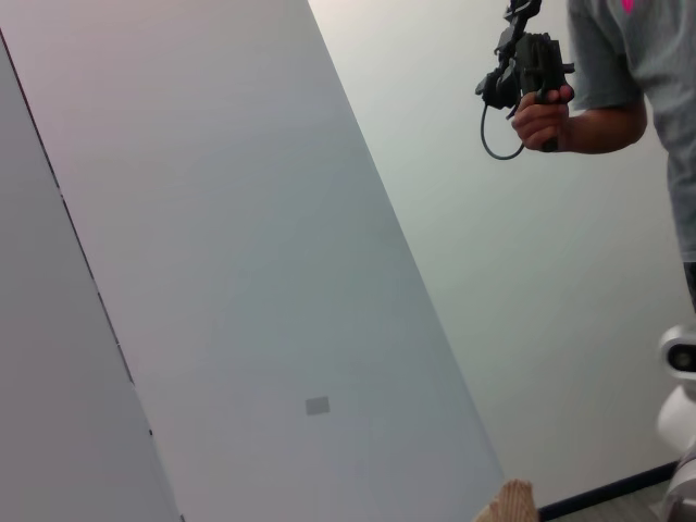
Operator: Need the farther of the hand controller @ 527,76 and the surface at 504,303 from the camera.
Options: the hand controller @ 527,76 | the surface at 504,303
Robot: the surface at 504,303
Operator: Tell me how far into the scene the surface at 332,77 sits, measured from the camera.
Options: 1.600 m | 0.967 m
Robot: 0.967 m
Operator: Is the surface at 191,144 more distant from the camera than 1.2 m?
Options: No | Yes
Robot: No
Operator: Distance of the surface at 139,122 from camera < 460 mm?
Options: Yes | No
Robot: No
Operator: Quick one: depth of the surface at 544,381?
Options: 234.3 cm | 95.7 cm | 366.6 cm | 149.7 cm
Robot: 234.3 cm
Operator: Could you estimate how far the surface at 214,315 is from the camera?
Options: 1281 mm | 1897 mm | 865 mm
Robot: 865 mm
